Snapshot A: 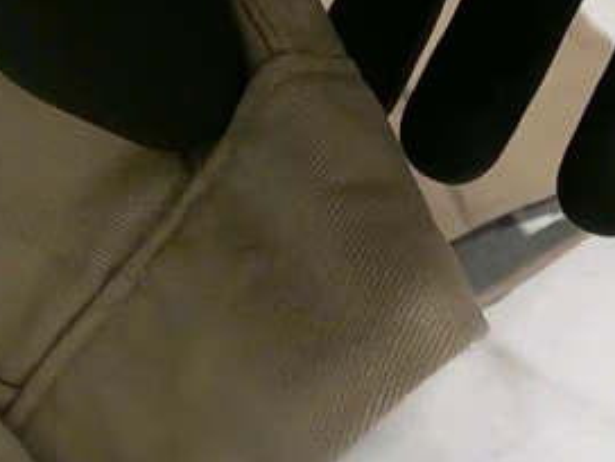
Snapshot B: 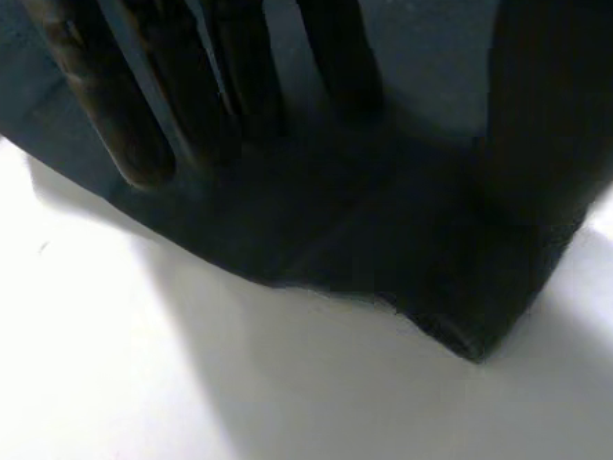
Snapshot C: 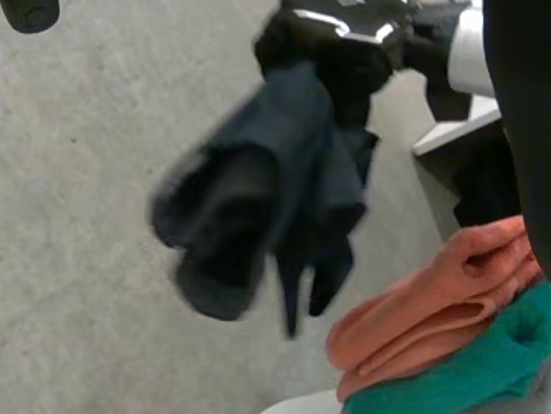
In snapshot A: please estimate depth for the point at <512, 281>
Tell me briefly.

Depth: 11.0 in.

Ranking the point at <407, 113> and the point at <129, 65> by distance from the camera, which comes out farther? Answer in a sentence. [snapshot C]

I think the point at <407, 113>.

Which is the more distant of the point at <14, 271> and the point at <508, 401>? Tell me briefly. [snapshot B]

Probably the point at <14, 271>.

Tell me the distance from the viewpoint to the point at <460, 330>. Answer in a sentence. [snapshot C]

I'd estimate 22.4 in.

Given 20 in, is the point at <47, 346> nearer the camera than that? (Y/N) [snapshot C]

N.

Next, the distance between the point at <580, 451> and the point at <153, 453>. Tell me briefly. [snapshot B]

Approximately 4.2 in.

